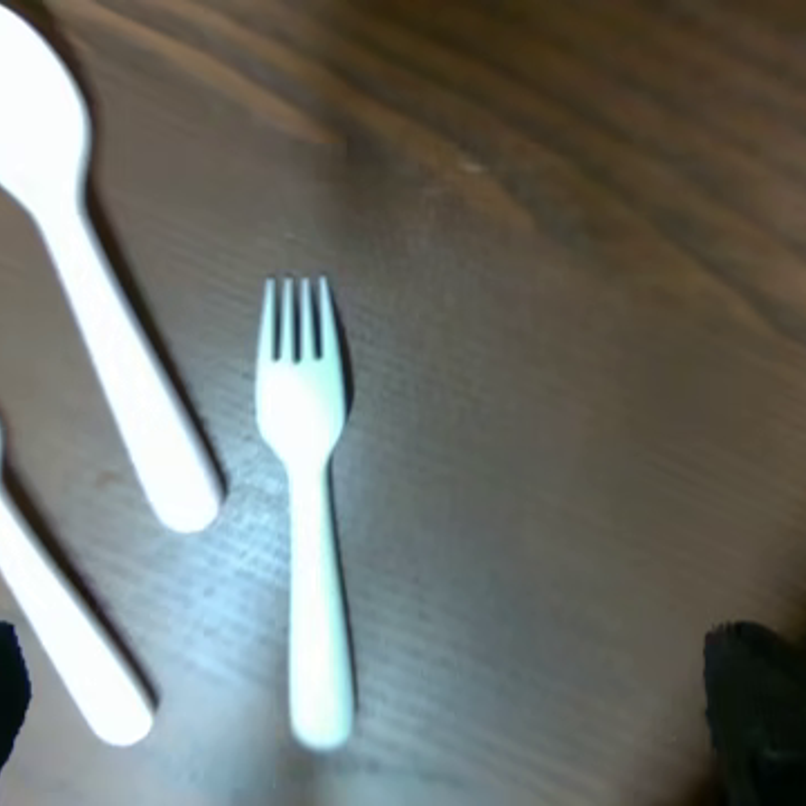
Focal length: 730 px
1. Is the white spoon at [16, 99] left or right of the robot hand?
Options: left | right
left
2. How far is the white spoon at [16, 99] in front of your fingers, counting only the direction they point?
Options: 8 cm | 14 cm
14 cm
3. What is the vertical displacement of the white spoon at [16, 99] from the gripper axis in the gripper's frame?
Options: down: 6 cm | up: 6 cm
up: 6 cm
